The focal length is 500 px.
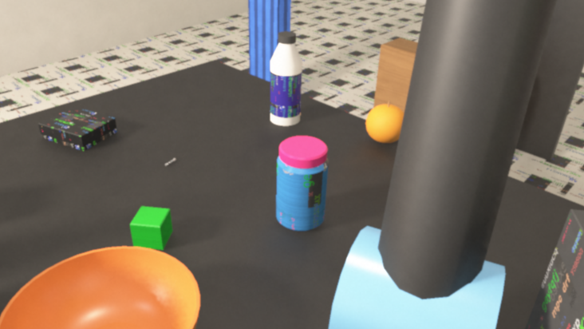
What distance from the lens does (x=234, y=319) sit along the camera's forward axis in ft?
1.683

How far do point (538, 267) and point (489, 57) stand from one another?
1.290 ft

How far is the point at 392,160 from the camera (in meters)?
0.794

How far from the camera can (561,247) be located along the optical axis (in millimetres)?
348

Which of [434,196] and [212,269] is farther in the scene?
[212,269]

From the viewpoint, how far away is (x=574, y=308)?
0.320m

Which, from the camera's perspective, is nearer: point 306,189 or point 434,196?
point 434,196

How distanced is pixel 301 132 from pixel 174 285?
16.72 inches

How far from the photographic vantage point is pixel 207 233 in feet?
2.059

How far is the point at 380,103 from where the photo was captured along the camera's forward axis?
2.532 meters

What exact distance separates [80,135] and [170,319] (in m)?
0.404

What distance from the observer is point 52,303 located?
48.7 centimetres

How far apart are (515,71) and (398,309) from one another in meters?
0.174

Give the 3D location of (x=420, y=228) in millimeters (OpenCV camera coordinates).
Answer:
(85, 43, 334)

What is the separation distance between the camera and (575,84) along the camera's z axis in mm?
2198

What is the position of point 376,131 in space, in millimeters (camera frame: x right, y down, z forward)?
(137, -53, 812)

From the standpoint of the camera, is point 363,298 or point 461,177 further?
point 363,298

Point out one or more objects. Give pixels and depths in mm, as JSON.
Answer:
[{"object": "bottle", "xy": [286, 81], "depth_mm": 843}, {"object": "block", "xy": [151, 227], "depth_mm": 582}, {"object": "box", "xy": [78, 128], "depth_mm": 800}, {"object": "jar", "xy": [301, 183], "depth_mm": 592}]
